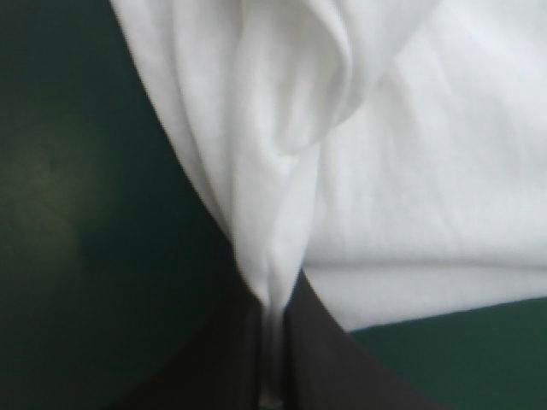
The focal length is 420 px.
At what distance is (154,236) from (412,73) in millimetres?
79

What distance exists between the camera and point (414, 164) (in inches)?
4.45

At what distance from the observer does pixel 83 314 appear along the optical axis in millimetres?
117

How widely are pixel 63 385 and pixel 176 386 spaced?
0.080m

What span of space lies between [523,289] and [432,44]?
7.5 cm

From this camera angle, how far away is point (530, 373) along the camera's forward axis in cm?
13.1

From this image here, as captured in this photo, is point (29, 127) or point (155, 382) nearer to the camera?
point (155, 382)

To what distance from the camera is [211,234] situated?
0.116 meters

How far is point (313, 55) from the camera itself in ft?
0.323

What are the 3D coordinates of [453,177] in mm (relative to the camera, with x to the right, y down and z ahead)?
(50, -2, 115)

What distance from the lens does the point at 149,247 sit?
11.4 cm

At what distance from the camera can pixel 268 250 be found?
0.107m

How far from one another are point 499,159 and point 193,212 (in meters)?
0.084

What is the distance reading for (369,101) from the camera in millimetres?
109

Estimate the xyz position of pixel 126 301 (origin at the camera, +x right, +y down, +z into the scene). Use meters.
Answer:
(-0.040, 0.032, 0.117)

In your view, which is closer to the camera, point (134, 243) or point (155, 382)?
point (155, 382)

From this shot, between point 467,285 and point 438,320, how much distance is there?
0.013 meters

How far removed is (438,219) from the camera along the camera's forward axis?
0.378 ft

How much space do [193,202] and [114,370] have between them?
0.180 feet

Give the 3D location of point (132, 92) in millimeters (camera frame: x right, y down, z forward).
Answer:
(-34, -23, 105)
